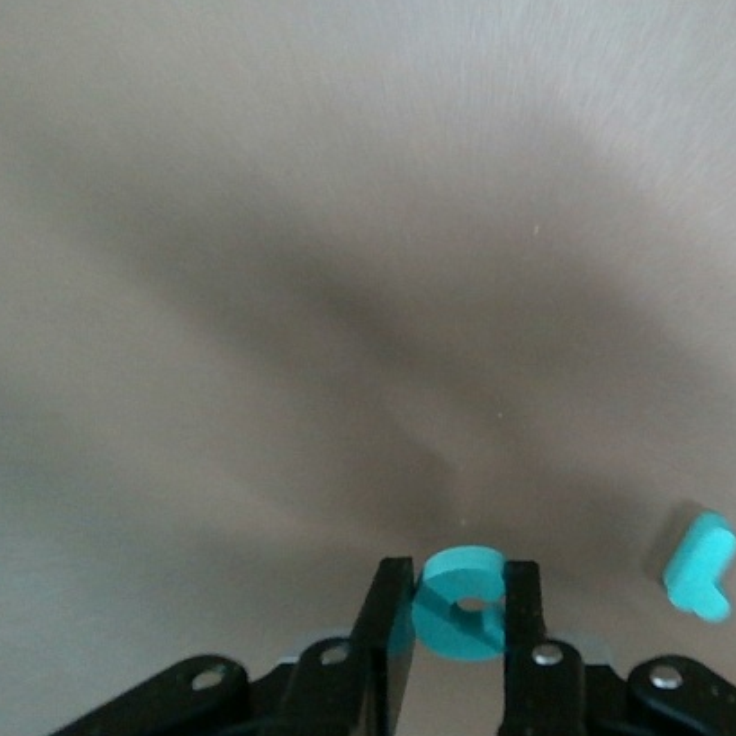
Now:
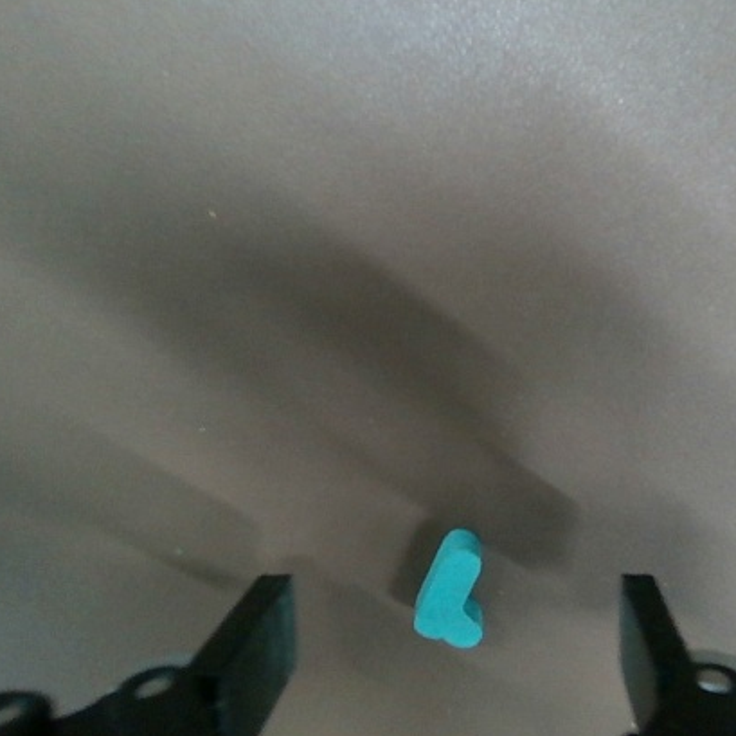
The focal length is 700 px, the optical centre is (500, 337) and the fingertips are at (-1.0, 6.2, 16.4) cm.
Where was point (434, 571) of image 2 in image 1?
[688, 550]
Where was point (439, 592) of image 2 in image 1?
[693, 569]
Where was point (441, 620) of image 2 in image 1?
[693, 594]
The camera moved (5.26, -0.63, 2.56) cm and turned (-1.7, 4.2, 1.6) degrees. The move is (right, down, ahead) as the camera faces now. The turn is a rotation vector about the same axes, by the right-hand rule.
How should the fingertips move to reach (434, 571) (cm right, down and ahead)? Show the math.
In image 1: (688, 550)
Lens distortion: small
Without the rotation = (688, 550) rotated by (1.7, -4.2, -1.6) degrees = (638, 520)
Disparity in x = 638 - 434 = 204 px
Pixels from centre = 638 - 500 = 138 px
Depth = (focal length × move right - pixels from centre × move ahead) / disparity = (700 × 5.26 - 138 × 2.56) / 204 = (3682 - 353.28) / 204 = 3328.72 / 204 = 16.3 cm
Right of the camera = (x - centre x) × depth / focal length = (434 - 500) × 16.3 / 700 = -1.5 cm
Down from the camera = (y - centre y) × depth / focal length = (571 - 337) × 16.3 / 700 = 5.4 cm
Offset = (right, down, depth) - fingertips = (-1.5, 5.4, 16.3) - (-1.0, 6.2, 16.4) = (-0.5, -0.8, -0.1) cm
Between the fingers? yes
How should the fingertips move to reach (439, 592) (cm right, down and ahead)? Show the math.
In image 1: (693, 569)
Lens distortion: small
Without the rotation = (693, 569) rotated by (1.7, -4.2, -1.6) degrees = (643, 538)
Disparity in x = 643 - 439 = 204 px
Pixels from centre = 643 - 500 = 143 px
Depth = (focal length × move right - pixels from centre × move ahead) / disparity = (700 × 5.26 - 143 × 2.56) / 204 = (3682 - 366.08) / 204 = 3315.92 / 204 = 16.3 cm
Right of the camera = (x - centre x) × depth / focal length = (439 - 500) × 16.3 / 700 = -1.4 cm
Down from the camera = (y - centre y) × depth / focal length = (592 - 337) × 16.3 / 700 = 5.9 cm
Offset = (right, down, depth) - fingertips = (-1.4, 5.9, 16.3) - (-1.0, 6.2, 16.4) = (-0.4, -0.3, -0.1) cm
Between the fingers? yes
